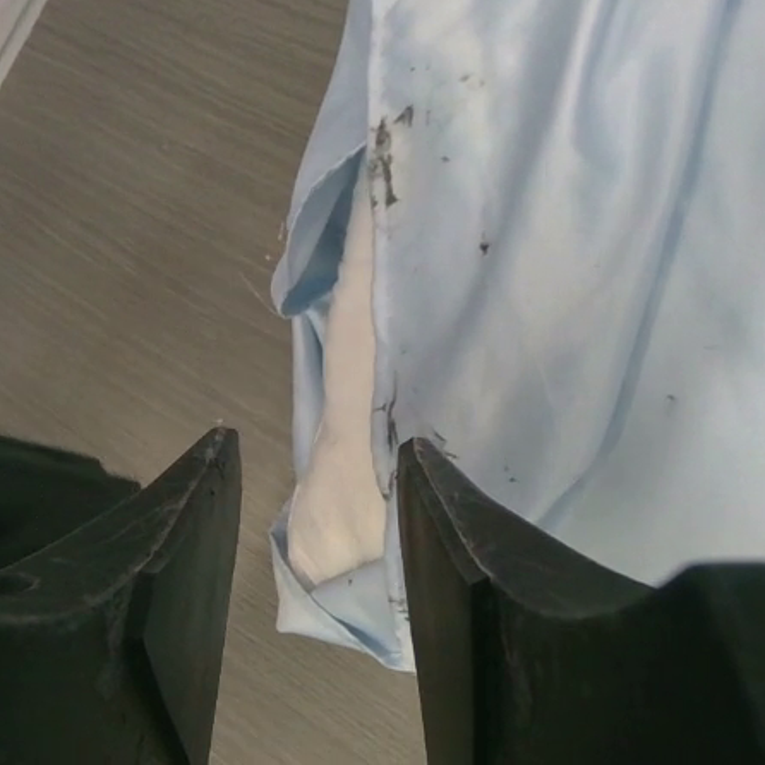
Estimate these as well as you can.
Am I, at my fingertips, closer than 20 centimeters to the cloth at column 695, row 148? True or false?
True.

